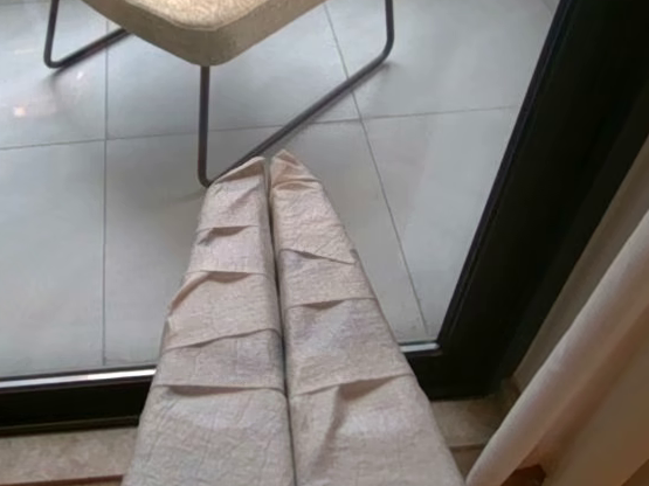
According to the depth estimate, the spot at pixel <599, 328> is 32 inches from the camera.
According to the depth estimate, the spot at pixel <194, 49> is 46 inches from the camera.
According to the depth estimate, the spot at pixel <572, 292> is 39 inches from the camera.
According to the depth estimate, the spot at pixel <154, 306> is 47 inches from the camera.
